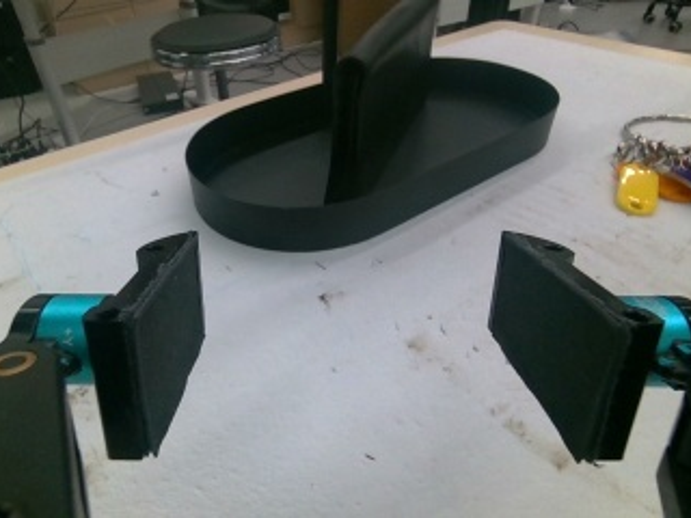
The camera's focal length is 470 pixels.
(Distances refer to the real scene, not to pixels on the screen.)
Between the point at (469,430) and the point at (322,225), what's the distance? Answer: 0.124 meters
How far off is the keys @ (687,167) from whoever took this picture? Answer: 0.306 meters
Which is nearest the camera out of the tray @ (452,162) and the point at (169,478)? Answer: the point at (169,478)
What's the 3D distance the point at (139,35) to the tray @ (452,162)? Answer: 1.704 meters
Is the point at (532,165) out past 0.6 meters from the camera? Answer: no
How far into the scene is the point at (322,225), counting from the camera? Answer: 0.252 meters
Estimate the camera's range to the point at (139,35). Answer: 1.595 meters
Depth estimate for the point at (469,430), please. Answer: 0.181 meters
